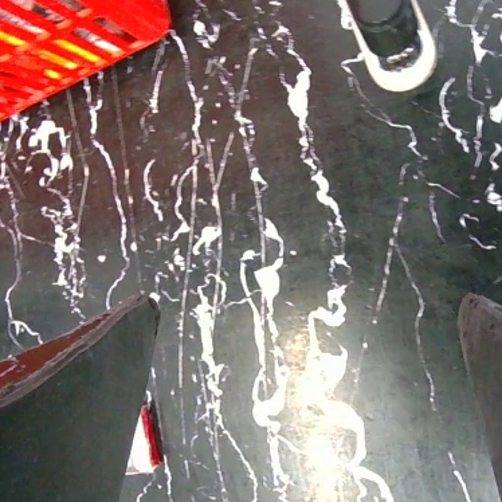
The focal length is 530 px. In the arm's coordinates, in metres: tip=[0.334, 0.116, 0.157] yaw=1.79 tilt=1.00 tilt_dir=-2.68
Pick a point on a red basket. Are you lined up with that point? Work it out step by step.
Red basket: at (4, 11)
Where the gripper would land if lowered straight down: (407, 300)
Offset right in the picture ≈ -0.177 m
Offset up in the picture ≈ 0.145 m
Picture right, in the arm's axes = (cos(yaw), sin(yaw)) = (cos(1.79), sin(1.79)) = (-0.217, 0.976)
Picture up, in the arm's axes = (-sin(yaw), cos(yaw)) = (-0.976, -0.217)
Move = offset right × picture right + offset up × picture up = -0.177 × (-0.217, 0.976) + 0.145 × (-0.976, -0.217) = (-0.103, -0.204) m
Goal = tip + move = (0.334, 0.116) + (-0.103, -0.204) = (0.231, -0.088) m
Distance to move = √((-0.103)² + (-0.204)²) = 0.229 m
Lined up (within 0.02 m)? 0.229 ≥ 0.02, so no
